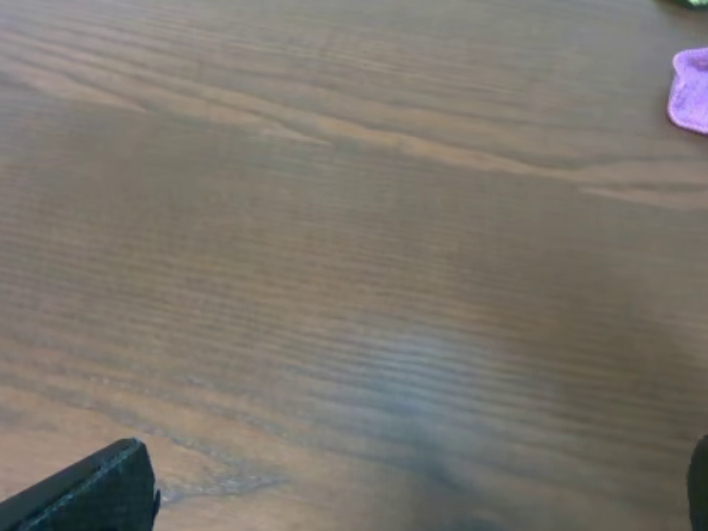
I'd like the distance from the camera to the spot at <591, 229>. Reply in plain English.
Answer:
Estimated at 0.274 meters.
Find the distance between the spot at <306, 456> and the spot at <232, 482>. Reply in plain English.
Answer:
Around 0.027 meters.
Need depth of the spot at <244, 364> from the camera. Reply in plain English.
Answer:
It's about 0.229 meters away.
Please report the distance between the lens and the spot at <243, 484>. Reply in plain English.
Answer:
The camera is 0.200 meters from the spot at <243, 484>.
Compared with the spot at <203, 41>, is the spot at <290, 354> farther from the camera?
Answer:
No
